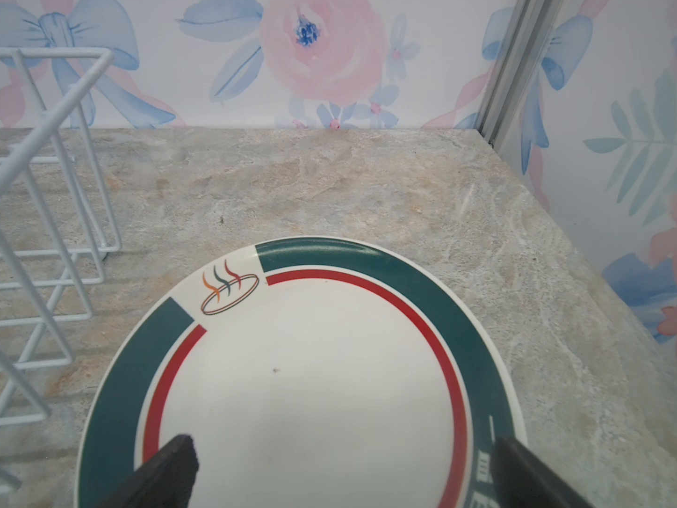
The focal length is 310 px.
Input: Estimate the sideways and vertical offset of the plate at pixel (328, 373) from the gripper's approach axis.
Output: left 0.6 centimetres, then down 2.6 centimetres
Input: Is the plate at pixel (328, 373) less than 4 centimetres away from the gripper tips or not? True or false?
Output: false
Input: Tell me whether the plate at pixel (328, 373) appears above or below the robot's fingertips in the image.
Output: above
